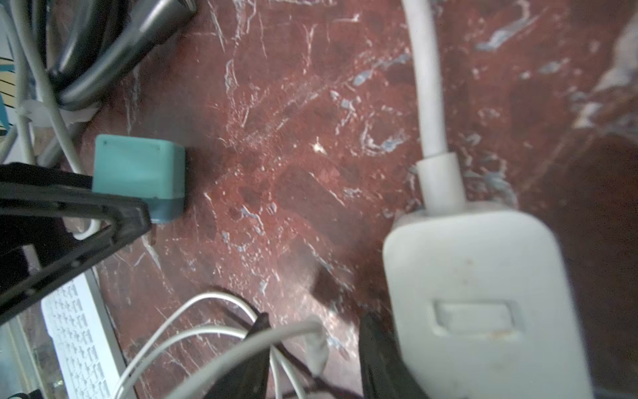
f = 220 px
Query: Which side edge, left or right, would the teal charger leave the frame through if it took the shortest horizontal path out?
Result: left
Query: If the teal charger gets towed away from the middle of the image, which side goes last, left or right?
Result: right
